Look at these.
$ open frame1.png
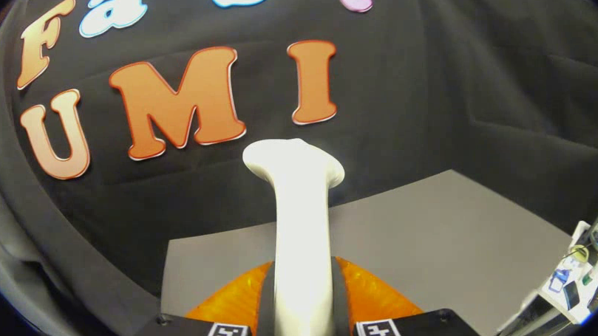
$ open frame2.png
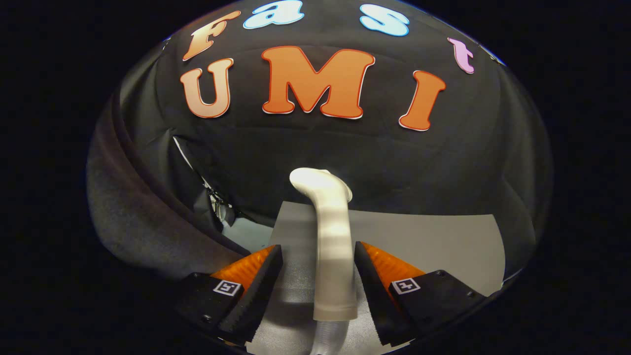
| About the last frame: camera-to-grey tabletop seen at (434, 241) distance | 18.7 centimeters. |
